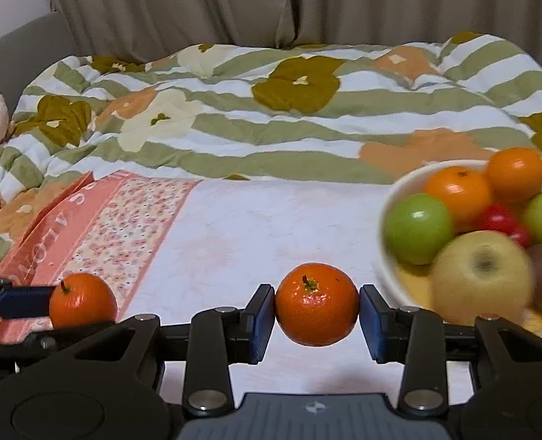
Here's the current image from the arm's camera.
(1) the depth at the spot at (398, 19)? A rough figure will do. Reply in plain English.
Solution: It's 45 inches away.
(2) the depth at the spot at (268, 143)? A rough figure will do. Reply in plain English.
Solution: Its depth is about 32 inches.
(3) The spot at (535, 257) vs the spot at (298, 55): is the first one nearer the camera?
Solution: yes
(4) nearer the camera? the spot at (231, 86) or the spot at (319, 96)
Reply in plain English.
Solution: Should be the spot at (319, 96).
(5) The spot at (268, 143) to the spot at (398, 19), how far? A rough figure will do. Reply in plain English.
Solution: Looks like 31 inches.
